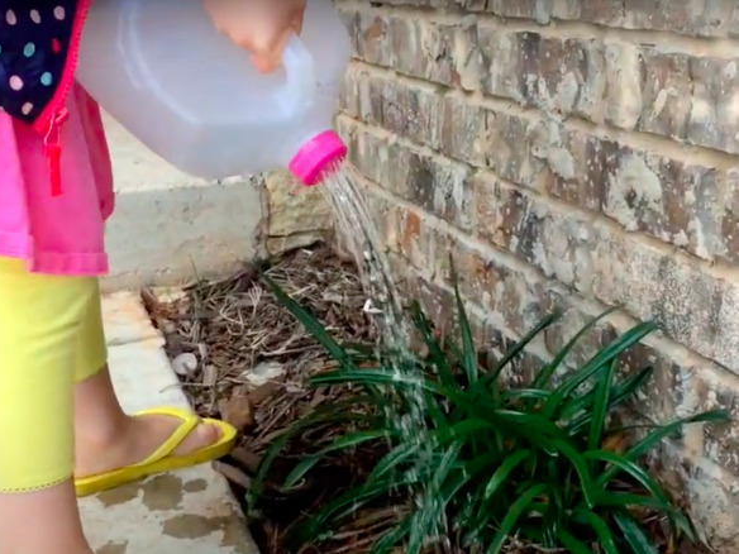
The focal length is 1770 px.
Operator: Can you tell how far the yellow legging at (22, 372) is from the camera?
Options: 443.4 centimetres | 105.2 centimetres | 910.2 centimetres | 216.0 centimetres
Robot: 105.2 centimetres
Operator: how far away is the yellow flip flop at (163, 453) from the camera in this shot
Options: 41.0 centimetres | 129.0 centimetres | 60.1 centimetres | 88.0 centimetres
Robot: 129.0 centimetres
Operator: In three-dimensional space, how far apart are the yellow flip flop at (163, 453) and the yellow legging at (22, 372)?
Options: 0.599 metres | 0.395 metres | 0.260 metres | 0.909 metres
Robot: 0.260 metres
